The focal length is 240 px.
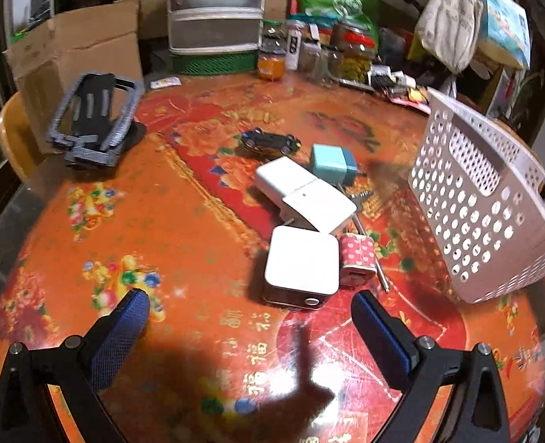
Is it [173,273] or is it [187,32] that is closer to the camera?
[173,273]

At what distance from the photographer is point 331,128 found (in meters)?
0.349

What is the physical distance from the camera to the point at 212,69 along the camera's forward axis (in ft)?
1.547

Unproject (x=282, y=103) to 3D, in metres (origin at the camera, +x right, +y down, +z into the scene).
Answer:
(0.021, -0.212, 0.393)

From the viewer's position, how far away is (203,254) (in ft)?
0.597

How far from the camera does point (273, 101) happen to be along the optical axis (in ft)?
1.285

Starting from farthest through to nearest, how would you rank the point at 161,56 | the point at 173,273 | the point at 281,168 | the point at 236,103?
the point at 161,56 → the point at 236,103 → the point at 281,168 → the point at 173,273

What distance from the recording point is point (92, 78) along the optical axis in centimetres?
18.7

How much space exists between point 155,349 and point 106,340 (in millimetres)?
81

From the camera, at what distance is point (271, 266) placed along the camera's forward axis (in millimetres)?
143

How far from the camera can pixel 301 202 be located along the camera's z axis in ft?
0.628

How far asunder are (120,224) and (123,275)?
55 millimetres

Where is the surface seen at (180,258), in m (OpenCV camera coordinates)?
(-0.071, 0.029, 0.176)

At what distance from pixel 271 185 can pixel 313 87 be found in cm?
41.1

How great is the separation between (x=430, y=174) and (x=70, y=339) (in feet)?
0.987

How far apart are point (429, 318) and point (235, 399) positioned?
169 mm

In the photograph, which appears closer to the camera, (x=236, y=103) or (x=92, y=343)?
(x=92, y=343)

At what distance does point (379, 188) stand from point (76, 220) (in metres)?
0.336

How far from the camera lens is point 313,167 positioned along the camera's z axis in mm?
230

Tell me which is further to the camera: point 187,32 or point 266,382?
point 187,32

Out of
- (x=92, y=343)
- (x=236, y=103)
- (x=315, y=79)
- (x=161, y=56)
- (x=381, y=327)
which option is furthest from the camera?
(x=161, y=56)

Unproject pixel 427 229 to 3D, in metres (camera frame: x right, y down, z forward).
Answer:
(0.178, 0.009, 0.232)

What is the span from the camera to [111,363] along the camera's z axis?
61mm
